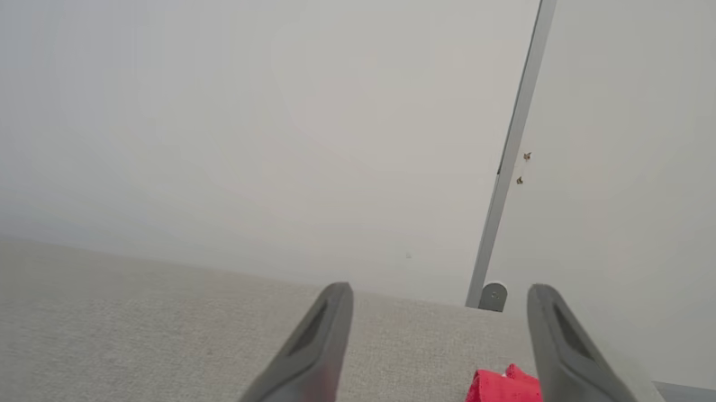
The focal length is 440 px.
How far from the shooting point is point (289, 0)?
545 mm

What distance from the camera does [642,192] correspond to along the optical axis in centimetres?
59.8

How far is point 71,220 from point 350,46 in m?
0.452

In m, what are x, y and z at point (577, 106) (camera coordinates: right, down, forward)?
(0.295, -0.129, 0.568)

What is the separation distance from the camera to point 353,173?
615mm

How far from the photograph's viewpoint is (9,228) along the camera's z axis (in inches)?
26.85

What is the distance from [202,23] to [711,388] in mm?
1002

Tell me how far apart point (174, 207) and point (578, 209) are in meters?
0.573

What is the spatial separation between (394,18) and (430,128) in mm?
140

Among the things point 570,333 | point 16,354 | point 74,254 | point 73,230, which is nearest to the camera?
point 570,333

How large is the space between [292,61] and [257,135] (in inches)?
4.17

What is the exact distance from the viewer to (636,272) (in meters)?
0.644

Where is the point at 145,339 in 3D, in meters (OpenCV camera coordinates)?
(-0.160, 0.106, 0.364)

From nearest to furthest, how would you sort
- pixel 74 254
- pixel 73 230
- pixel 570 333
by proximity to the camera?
pixel 570 333, pixel 74 254, pixel 73 230

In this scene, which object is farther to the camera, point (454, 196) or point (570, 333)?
point (454, 196)

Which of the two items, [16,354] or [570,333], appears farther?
[16,354]

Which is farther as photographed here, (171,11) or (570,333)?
(171,11)

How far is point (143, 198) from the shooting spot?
2.142ft

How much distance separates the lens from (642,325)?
677 mm

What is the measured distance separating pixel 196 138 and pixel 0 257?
24.1 cm

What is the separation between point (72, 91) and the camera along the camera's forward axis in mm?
609

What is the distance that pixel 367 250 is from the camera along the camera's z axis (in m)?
0.654

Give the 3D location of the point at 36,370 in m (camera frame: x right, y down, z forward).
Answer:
(-0.213, 0.114, 0.324)
